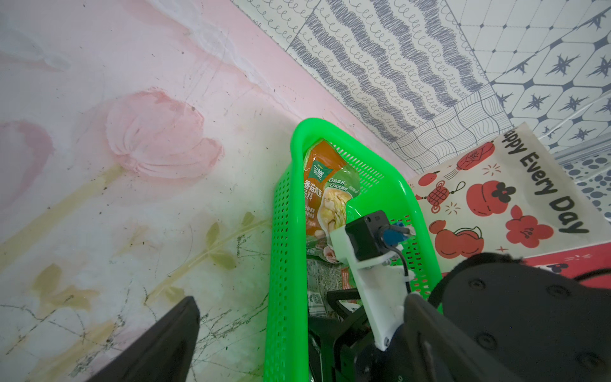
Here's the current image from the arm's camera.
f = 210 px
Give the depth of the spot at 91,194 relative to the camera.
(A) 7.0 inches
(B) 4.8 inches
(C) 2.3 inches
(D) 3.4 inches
A
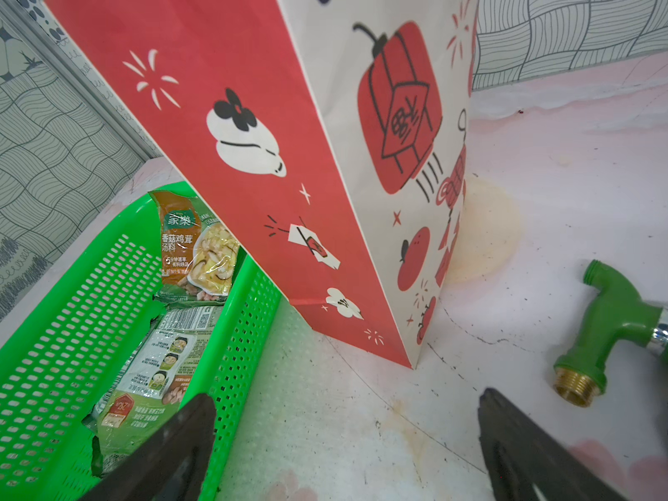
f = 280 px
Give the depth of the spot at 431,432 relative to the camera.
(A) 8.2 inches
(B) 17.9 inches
A
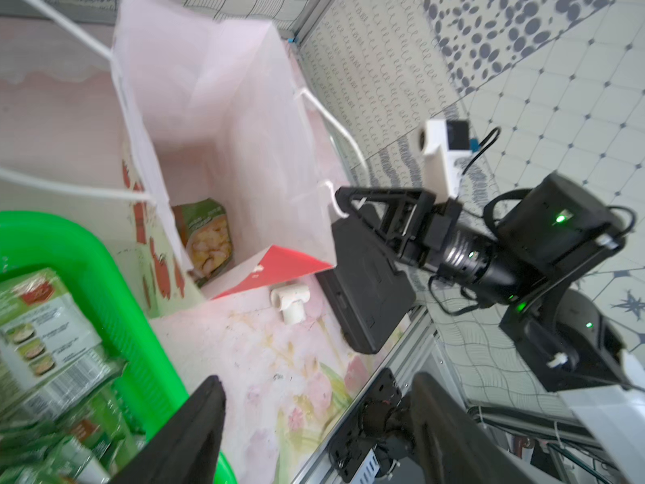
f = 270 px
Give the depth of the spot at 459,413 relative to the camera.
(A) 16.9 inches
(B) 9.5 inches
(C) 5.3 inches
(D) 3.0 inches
D
